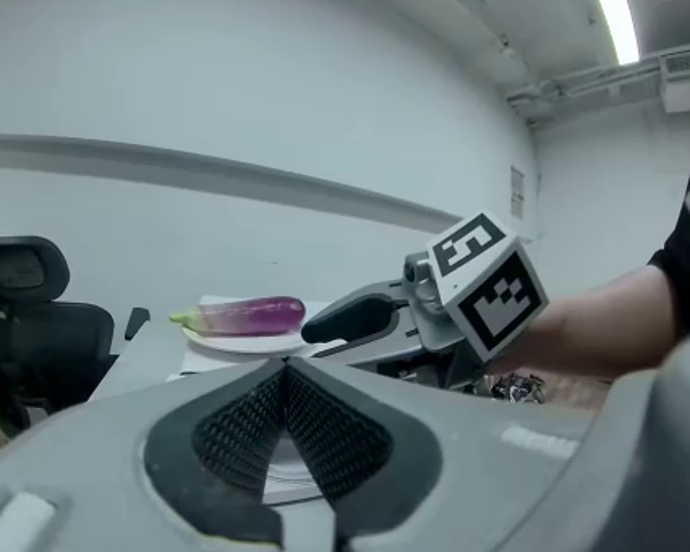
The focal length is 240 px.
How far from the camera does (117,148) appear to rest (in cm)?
74.4

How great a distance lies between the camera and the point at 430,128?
165.0cm

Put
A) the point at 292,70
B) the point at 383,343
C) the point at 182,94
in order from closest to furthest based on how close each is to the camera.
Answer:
the point at 383,343
the point at 182,94
the point at 292,70

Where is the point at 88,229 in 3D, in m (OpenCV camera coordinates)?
(-1.260, -0.194, 0.788)

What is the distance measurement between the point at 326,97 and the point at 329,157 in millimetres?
368

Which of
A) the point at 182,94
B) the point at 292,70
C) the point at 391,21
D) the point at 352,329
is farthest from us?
the point at 391,21

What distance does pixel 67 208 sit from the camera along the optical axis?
701mm

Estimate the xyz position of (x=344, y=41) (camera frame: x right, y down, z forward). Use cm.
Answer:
(7.5, -149.6, 117.1)

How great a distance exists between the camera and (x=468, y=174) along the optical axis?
196.5cm

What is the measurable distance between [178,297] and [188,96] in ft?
3.43

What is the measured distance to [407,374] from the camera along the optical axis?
0.20 metres

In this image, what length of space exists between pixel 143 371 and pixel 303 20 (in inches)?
75.82

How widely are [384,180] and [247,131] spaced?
0.88 meters

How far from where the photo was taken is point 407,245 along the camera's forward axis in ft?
6.12

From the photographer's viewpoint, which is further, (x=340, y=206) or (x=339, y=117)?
(x=340, y=206)

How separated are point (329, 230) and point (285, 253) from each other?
315 mm

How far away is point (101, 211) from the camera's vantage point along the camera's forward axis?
2.649ft

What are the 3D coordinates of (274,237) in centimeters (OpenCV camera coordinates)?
(-39.3, -21.6, 131.9)

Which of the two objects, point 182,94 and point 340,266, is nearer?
point 182,94

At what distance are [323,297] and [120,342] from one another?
1225 millimetres

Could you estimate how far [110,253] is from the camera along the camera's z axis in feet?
2.88

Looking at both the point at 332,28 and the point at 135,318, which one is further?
the point at 332,28

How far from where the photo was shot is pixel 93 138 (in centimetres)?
62.4
